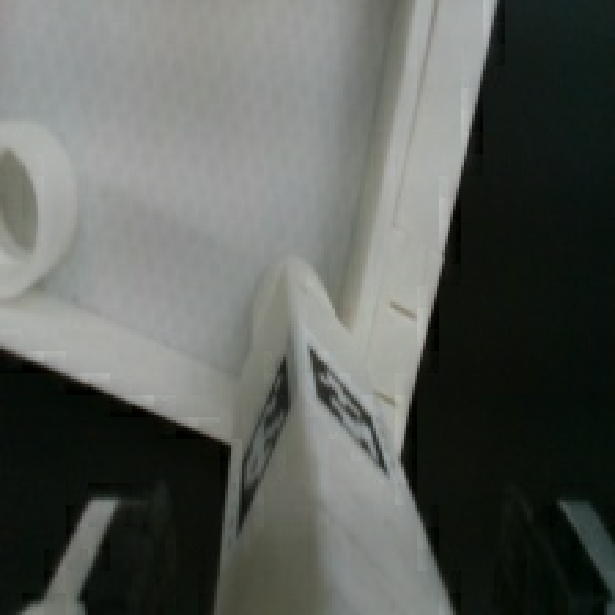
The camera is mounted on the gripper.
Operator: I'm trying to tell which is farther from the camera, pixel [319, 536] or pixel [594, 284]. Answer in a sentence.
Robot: Between pixel [319, 536] and pixel [594, 284], the one lying at greater depth is pixel [594, 284].
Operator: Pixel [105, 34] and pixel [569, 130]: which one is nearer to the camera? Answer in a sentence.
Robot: Measured from the camera, the closer of pixel [105, 34] and pixel [569, 130] is pixel [105, 34].
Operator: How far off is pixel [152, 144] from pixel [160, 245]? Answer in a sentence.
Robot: The estimated distance from pixel [152, 144] to pixel [160, 245] is 2.2 cm.
